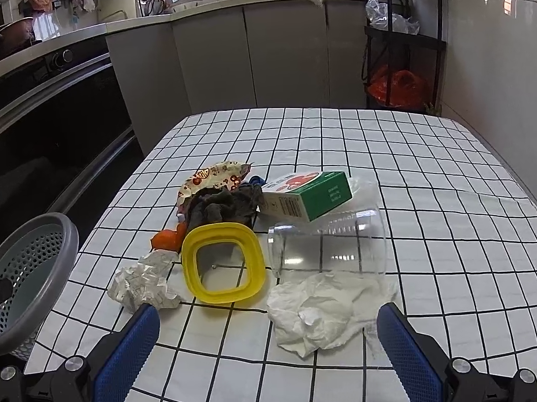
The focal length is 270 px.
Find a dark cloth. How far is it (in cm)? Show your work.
Pixel: (211, 206)
Edges: (187, 209), (257, 205)
Size in pixels = sqrt((257 - 187)^2 + (209 - 205)^2) = 70 px
True size ≈ 7.5 cm
Distance from the camera = focal length * true size / size in pixels = 270 * 7.5 / 70 = 28.9 cm
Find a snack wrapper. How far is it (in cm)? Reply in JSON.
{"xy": [226, 174], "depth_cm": 33.6}
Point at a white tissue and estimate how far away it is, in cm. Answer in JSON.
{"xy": [319, 311], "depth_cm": 19.5}
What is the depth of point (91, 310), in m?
0.25
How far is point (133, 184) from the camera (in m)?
0.42
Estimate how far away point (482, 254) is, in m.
0.24
